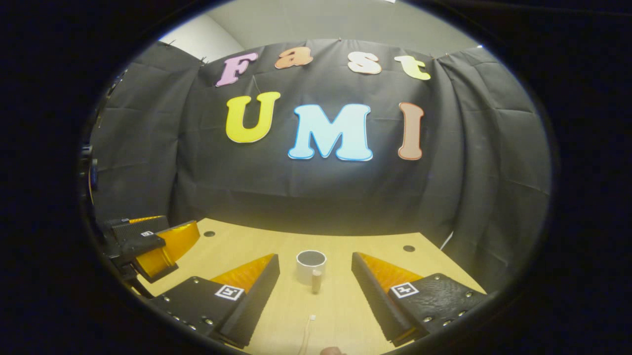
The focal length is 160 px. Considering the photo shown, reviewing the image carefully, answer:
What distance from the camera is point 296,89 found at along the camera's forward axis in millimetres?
686

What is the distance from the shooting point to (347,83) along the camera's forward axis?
2.179ft

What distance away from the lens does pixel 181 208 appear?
682 mm

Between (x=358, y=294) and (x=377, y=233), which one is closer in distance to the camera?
(x=358, y=294)

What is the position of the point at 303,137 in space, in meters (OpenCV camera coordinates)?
(-0.057, -0.223, 0.673)

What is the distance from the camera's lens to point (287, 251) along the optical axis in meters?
0.532

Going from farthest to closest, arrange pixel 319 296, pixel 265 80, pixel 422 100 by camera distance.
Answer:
1. pixel 265 80
2. pixel 422 100
3. pixel 319 296

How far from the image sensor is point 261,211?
695 mm

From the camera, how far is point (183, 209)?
27.35 inches

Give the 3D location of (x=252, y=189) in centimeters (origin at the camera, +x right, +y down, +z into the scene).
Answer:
(-29.8, 3.8, 69.1)

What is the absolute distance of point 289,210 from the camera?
2.251ft

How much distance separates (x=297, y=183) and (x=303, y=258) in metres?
0.365

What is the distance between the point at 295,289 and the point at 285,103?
858 mm

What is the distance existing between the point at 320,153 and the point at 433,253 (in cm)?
69.8

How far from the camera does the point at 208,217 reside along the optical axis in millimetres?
713

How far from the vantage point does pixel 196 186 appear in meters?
0.707

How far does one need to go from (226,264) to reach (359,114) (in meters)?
0.864

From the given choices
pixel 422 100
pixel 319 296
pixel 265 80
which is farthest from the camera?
pixel 265 80

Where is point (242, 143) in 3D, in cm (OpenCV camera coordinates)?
(-36.3, -21.4, 69.5)

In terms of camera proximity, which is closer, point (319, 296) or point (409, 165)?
point (319, 296)

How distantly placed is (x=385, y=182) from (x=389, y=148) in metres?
0.172

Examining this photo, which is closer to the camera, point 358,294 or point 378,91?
point 358,294

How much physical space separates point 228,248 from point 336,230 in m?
0.471
